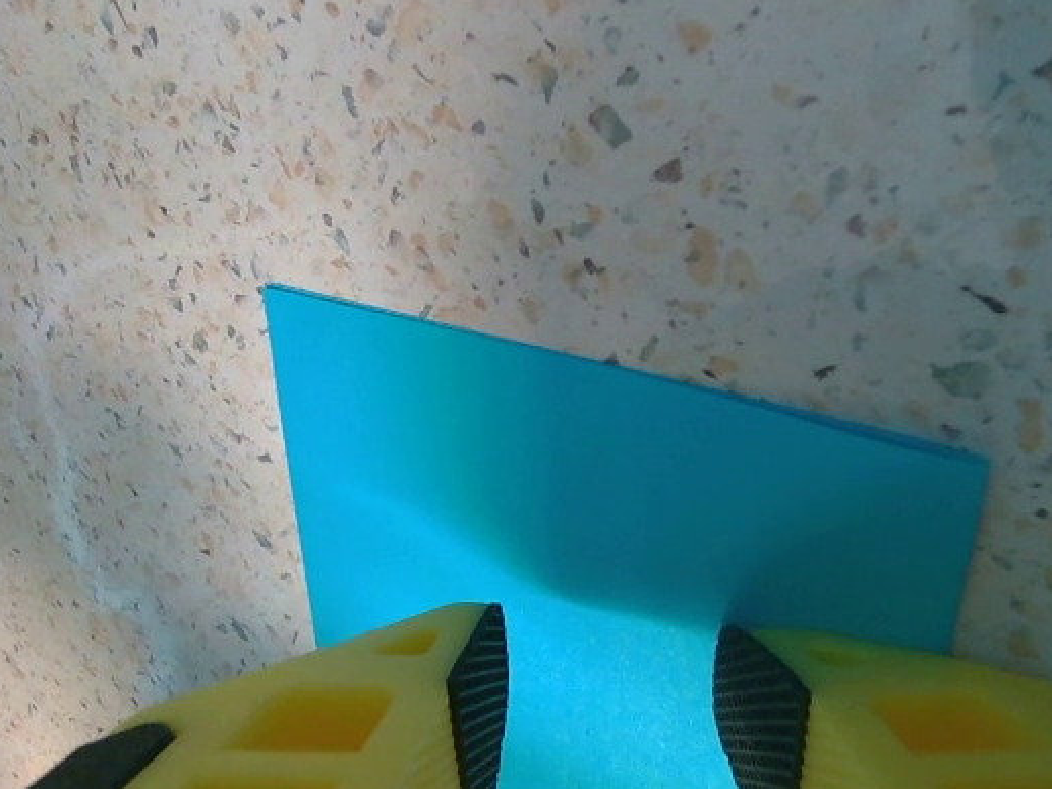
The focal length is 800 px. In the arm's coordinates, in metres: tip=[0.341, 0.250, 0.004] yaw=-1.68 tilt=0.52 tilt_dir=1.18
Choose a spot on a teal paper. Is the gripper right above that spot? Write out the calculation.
Teal paper: pixel (639, 511)
Going straight down, the gripper lands at: (641, 626)
Error right in the picture ≈ 0.000 m
Error up in the picture ≈ 0.015 m
Picture right, in the arm's axes = (cos(yaw), sin(yaw)) = (cos(-1.68), sin(-1.68)) = (-0.109, -0.994)
Picture up, in the arm's axes = (-sin(yaw), cos(yaw)) = (0.994, -0.109)
Move = error right × picture right + error up × picture up = 0.000 × (-0.109, -0.994) + 0.015 × (0.994, -0.109) = (0.015, -0.002) m
Goal = tip + move = (0.341, 0.250) + (0.015, -0.002) = (0.356, 0.248) m
Distance to move = √(0.015² + (-0.002)²) = 0.015 m
Lined up (within 0.02 m)? 0.015 < 0.02, so yes
